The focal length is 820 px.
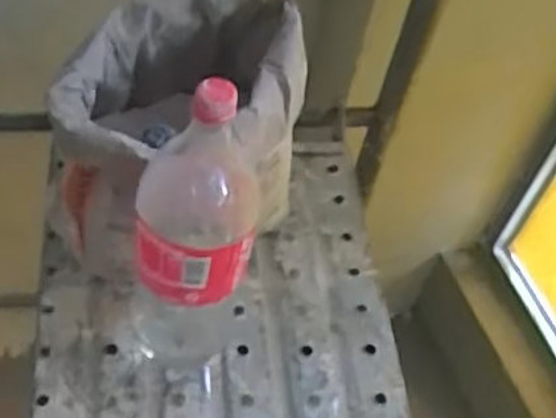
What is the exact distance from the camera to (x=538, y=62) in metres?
1.39

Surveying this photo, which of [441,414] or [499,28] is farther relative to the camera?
[441,414]

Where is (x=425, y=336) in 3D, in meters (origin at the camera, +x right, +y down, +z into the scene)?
(0.306, 0.268, 1.750)

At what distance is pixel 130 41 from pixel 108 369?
1.071 ft

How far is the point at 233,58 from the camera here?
848 mm

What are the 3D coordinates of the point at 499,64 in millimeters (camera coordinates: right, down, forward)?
(357, -234, 1391)

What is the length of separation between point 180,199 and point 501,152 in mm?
980

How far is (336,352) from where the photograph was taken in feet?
2.83

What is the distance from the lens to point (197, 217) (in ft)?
2.48

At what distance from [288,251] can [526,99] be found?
0.71 m

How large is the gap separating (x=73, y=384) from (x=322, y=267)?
0.31 meters

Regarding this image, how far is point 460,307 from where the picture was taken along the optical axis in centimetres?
168.8

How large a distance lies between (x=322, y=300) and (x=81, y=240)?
10.63 inches

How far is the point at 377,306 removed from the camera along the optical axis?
0.91 meters

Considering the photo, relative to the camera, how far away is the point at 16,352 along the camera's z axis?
4.993 feet

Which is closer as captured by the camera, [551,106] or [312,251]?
[312,251]

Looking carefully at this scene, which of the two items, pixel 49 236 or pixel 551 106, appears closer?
pixel 49 236

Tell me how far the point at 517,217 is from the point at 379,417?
83.8 cm

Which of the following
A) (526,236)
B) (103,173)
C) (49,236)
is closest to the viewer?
(103,173)

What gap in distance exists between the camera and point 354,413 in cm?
82.0

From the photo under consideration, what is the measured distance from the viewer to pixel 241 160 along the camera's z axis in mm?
648

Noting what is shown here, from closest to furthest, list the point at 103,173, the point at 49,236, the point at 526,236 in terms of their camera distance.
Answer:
1. the point at 103,173
2. the point at 49,236
3. the point at 526,236

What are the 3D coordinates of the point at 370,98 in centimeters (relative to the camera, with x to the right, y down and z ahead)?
(11.5, -13.9, 106.4)
